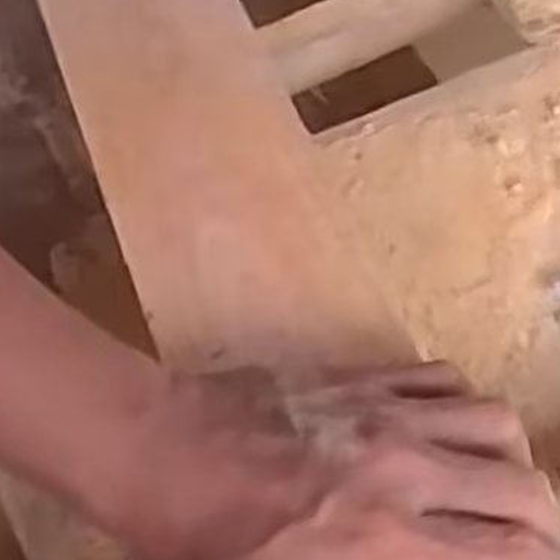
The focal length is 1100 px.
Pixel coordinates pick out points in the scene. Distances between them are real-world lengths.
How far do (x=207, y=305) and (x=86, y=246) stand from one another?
140mm

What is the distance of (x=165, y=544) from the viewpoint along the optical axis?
0.34 meters

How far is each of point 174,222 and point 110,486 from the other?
140 mm

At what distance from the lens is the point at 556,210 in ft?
1.93

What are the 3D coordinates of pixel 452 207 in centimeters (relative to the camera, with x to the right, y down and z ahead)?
(9.3, -3.9, 59.4)

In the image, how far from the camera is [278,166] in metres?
0.45

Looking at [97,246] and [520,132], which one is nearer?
[97,246]

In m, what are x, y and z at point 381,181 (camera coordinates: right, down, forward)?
(0.056, -0.054, 0.607)

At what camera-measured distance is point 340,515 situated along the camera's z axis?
1.082ft

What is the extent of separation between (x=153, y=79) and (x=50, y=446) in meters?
0.21

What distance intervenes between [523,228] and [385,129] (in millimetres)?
98

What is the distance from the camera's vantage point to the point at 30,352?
330 mm

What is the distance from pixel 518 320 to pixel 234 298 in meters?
0.19

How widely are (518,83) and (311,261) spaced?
258 millimetres

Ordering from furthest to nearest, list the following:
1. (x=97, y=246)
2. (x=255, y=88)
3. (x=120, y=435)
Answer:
(x=97, y=246)
(x=255, y=88)
(x=120, y=435)

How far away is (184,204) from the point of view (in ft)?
1.48

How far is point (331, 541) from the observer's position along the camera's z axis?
1.071ft

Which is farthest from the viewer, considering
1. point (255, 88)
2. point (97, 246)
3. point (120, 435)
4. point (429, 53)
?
point (429, 53)

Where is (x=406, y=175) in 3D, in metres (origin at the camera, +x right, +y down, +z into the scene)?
(0.070, -0.058, 0.608)

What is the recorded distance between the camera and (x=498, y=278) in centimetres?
56.7

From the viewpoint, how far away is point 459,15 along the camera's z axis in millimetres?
750

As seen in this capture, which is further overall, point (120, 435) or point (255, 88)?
point (255, 88)
